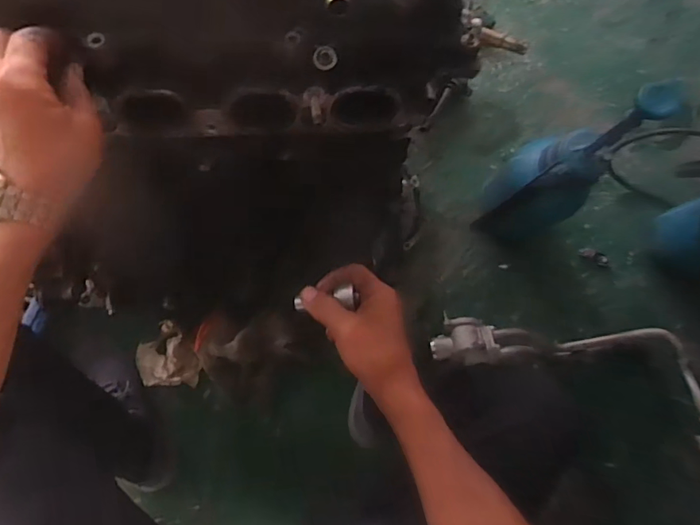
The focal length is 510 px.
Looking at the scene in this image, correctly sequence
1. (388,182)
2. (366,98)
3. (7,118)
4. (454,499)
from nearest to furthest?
(7,118), (454,499), (366,98), (388,182)

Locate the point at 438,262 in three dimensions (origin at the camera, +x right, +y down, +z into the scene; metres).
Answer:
(0.163, 0.001, 0.942)

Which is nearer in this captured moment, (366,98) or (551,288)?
(366,98)

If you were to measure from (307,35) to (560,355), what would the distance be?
0.80 metres

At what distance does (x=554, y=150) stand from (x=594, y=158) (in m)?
0.06

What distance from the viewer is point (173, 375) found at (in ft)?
2.78

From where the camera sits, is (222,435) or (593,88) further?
(593,88)

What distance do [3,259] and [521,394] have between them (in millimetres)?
886

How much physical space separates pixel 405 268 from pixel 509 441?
39.4cm

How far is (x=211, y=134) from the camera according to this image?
0.44m

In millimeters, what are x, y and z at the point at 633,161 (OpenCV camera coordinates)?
(532, -189, 975)

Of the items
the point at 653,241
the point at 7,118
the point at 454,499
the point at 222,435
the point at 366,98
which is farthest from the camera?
the point at 653,241

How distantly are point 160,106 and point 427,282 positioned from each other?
2.096 ft

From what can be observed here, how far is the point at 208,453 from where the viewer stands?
0.85m

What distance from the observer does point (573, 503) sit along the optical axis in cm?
95.1

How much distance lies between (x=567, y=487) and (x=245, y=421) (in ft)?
2.02

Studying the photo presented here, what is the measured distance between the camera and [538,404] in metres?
0.97

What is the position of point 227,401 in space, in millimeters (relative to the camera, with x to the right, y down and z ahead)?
(-214, 243, 869)

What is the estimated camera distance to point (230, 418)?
0.87 meters

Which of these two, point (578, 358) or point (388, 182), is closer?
point (388, 182)

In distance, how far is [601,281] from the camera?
1.02m

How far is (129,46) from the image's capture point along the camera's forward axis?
0.37m

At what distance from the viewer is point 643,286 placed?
103.1 cm
